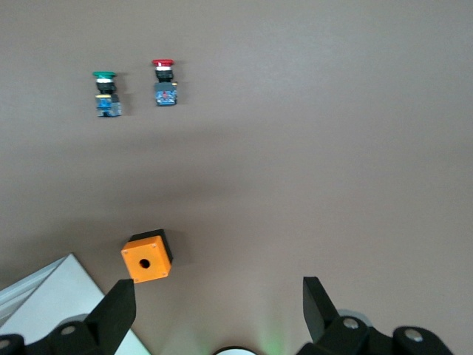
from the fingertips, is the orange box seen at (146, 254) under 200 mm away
no
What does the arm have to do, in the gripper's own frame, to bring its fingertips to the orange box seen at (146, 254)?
left 164 mm, down 134 mm, forward 382 mm
